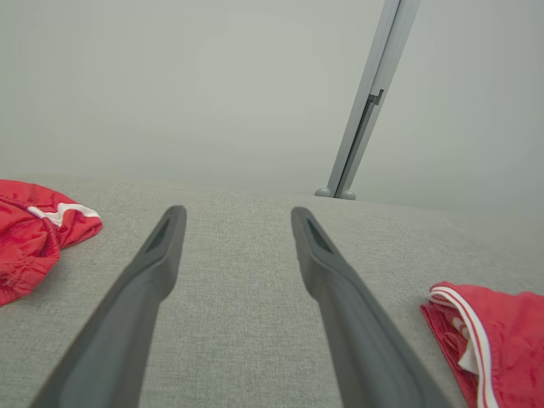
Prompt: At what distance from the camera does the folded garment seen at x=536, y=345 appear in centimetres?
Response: Approximately 21.6 cm.

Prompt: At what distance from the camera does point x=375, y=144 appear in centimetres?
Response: Approximately 71.6 cm.

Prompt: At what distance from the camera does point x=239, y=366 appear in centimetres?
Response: Approximately 19.4 cm.

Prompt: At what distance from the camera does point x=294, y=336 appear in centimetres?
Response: Approximately 22.1 cm.

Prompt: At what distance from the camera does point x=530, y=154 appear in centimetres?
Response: Approximately 76.4 cm.

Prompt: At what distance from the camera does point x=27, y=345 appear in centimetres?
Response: Approximately 17.4 cm.

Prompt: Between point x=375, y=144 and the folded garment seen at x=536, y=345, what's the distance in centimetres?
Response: Approximately 56.5 cm.

